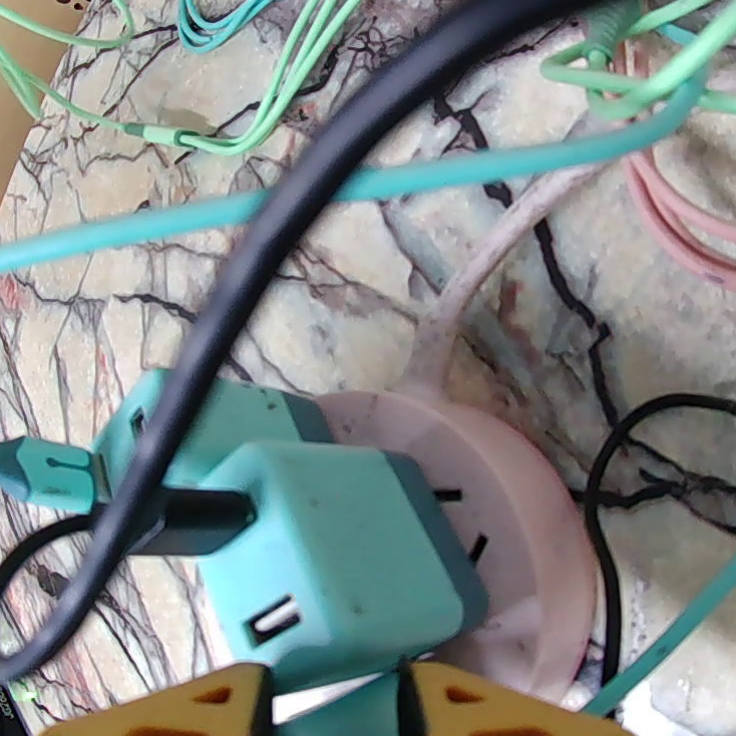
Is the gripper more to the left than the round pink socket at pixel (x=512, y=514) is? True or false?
True
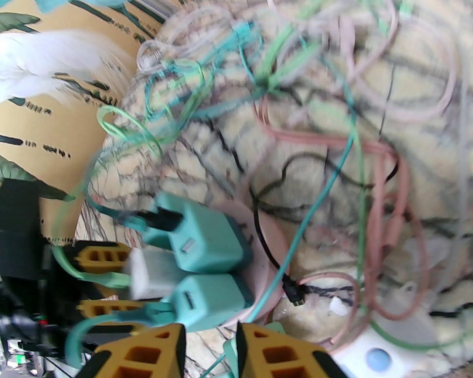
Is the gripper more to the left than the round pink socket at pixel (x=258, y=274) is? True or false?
True
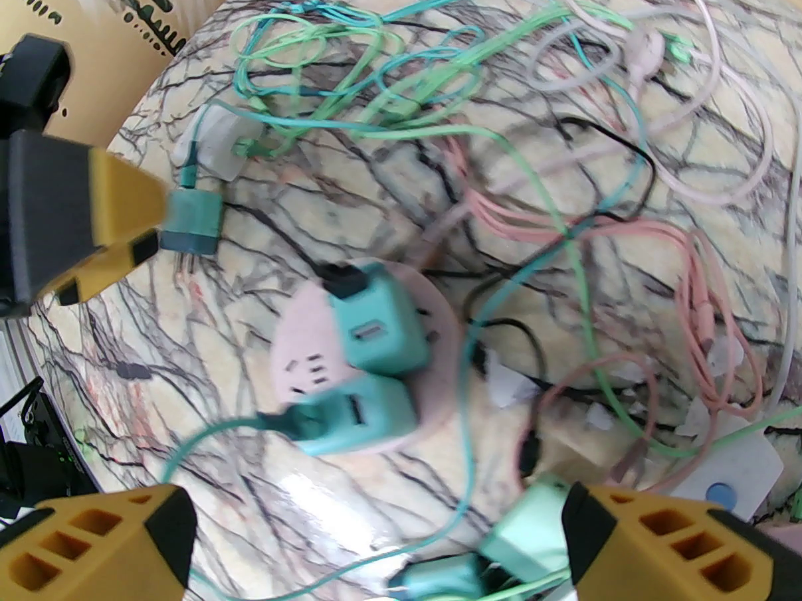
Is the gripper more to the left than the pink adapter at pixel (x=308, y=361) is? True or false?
False
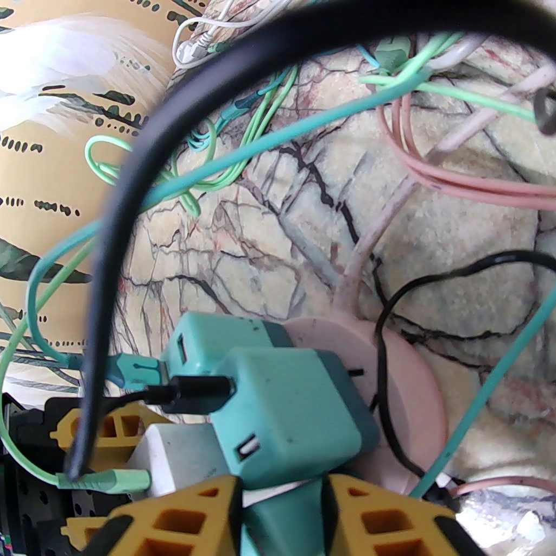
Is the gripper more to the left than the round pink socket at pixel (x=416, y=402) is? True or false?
True
